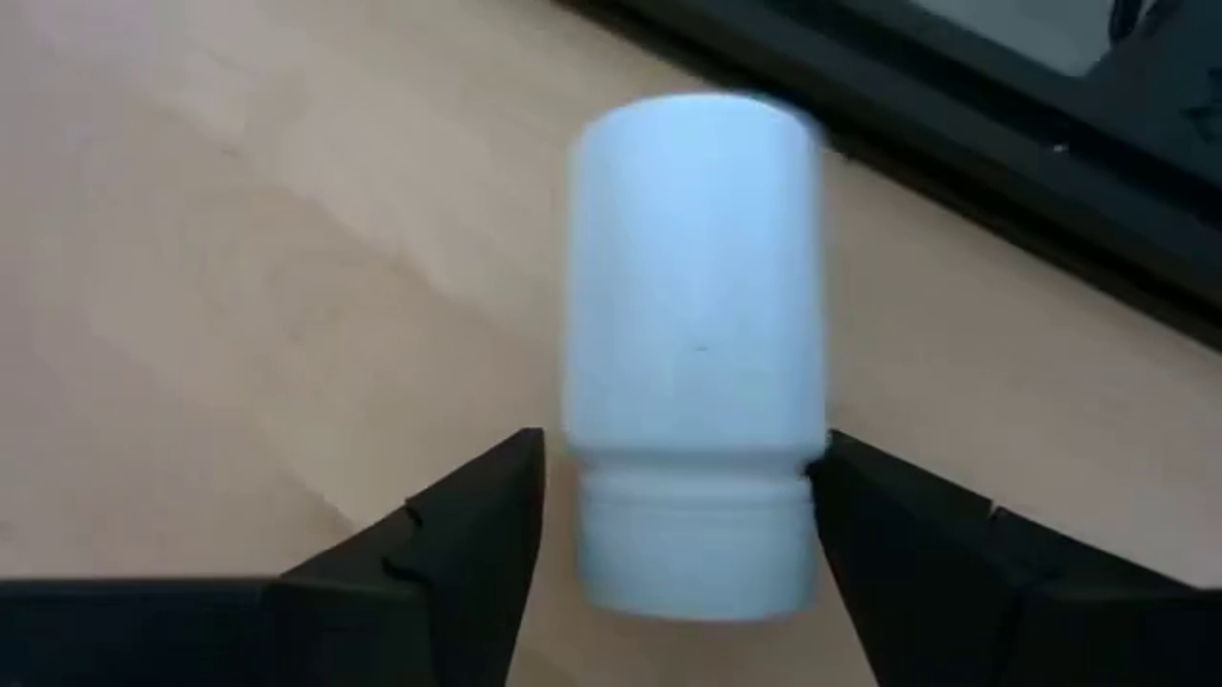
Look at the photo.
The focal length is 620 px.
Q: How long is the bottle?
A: About 7.6 cm.
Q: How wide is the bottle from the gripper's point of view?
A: About 4.0 cm.
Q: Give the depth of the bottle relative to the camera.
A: About 8.8 cm.
